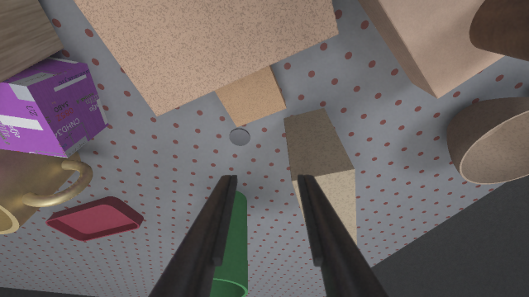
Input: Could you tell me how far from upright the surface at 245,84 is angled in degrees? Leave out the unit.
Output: 90
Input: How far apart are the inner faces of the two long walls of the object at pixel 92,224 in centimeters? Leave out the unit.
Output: 5.9
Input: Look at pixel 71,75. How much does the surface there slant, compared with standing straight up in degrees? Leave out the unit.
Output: 0
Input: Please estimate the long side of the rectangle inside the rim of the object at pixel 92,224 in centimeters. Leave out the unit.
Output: 12.5
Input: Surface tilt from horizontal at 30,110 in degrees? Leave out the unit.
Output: 0
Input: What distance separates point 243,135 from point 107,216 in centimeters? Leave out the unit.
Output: 25.9
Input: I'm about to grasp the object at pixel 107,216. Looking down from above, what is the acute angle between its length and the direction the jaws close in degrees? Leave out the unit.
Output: 21
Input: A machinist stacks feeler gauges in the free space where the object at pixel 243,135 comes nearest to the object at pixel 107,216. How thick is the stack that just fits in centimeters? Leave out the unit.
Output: 19.3
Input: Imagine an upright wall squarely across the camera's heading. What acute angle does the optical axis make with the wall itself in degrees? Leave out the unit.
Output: 38
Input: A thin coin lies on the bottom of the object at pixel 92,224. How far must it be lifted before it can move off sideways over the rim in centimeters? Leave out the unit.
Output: 1.1
